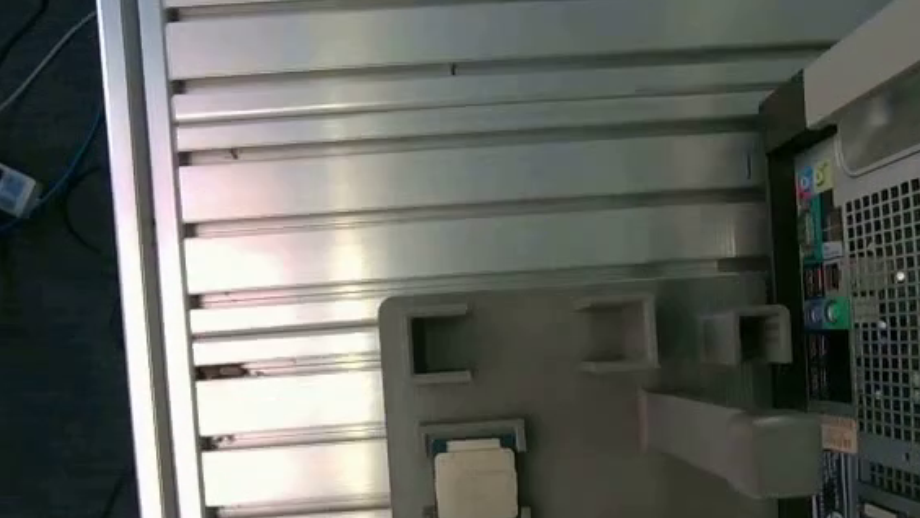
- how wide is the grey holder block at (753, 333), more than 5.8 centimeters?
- no
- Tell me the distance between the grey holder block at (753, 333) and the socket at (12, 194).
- 125 centimeters
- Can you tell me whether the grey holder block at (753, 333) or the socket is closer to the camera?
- the grey holder block
